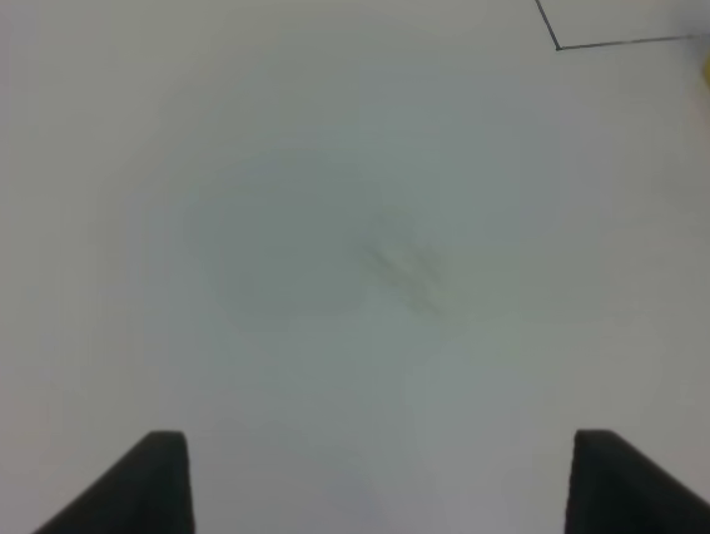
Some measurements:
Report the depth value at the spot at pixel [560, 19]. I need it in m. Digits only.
0.525
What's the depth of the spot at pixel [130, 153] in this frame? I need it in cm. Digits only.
46.1
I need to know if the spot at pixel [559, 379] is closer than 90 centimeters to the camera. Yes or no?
yes
